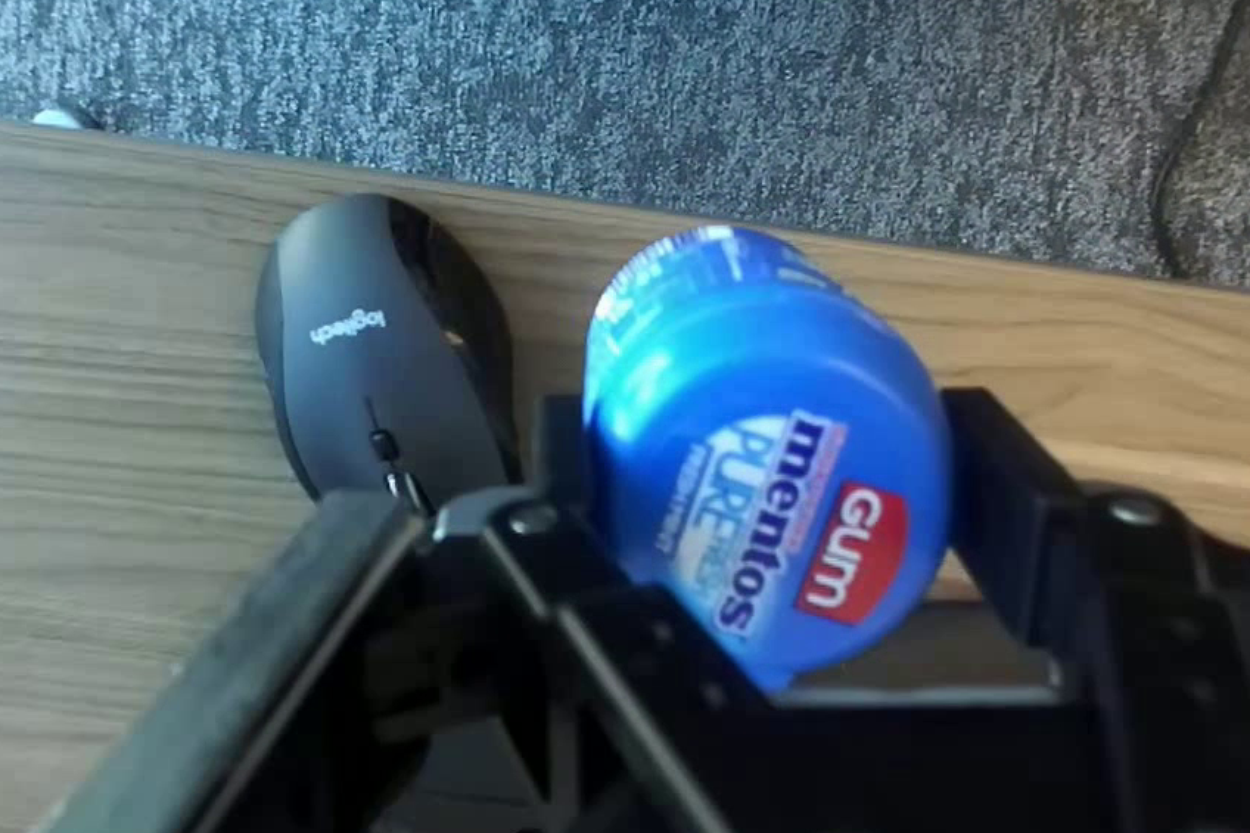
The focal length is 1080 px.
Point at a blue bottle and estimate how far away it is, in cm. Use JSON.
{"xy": [767, 423], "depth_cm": 14.4}
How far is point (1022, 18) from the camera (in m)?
1.014
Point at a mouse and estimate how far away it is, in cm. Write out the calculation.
Pixel: (381, 325)
Opposite edges: (267, 382), (505, 324)
Apparent size = √((505 - 267)² + (382 - 324)²) = 245 px
Actual size ≈ 6.7 cm
Depth = focal length · actual size / apparent size = 1080 · 6.7 / 245 = 29.5 cm
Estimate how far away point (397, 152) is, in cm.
104.2
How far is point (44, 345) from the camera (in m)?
0.320
